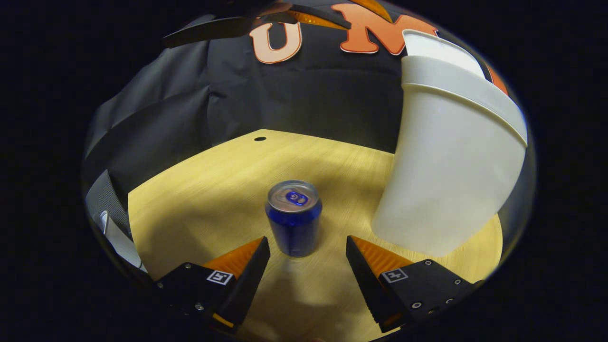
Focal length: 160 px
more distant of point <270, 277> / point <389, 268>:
point <270, 277>
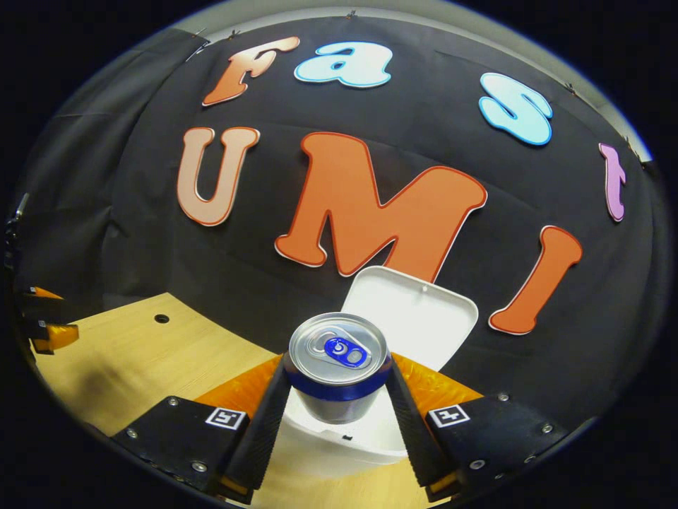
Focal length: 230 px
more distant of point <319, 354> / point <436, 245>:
point <436, 245>
